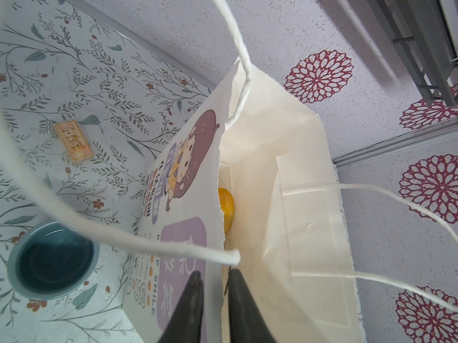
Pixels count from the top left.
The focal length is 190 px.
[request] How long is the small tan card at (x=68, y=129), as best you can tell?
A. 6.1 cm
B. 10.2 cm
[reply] A
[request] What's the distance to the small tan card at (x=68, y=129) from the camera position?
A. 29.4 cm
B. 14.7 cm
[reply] A
